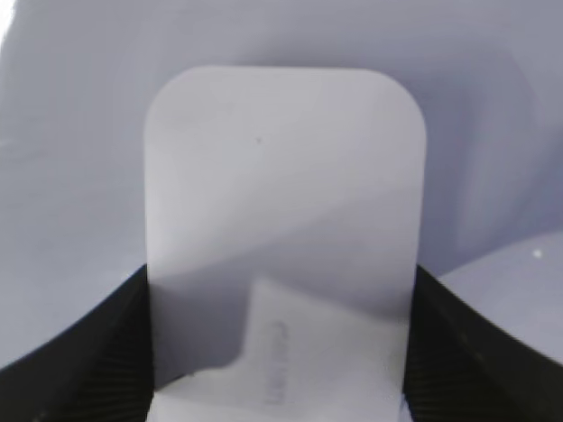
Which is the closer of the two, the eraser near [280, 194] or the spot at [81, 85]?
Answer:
It looks like the eraser near [280, 194] is nearer.
